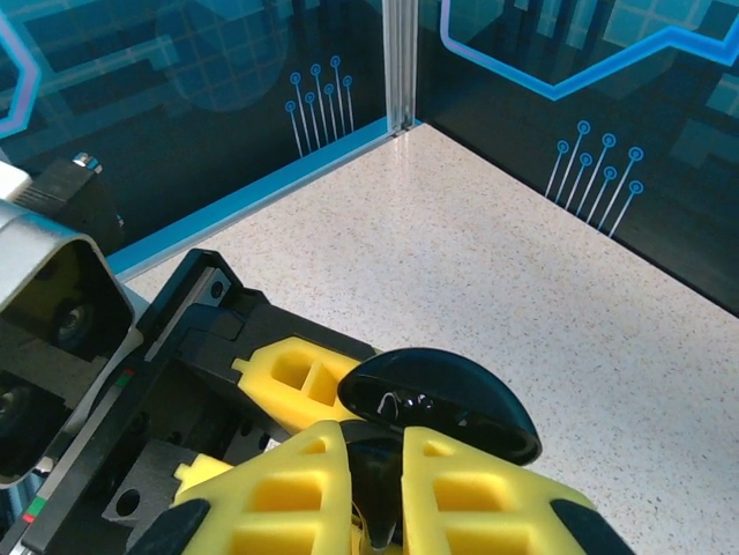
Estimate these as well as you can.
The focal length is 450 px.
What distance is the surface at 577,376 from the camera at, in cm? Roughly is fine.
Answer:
50 centimetres
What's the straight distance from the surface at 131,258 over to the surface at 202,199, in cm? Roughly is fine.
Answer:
14 centimetres
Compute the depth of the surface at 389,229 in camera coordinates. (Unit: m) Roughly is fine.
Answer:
0.66 metres
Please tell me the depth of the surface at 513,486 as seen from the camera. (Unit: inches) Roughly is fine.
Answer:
3 inches
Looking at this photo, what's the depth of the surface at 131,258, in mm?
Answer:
663 millimetres
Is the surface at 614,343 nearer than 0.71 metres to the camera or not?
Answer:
yes
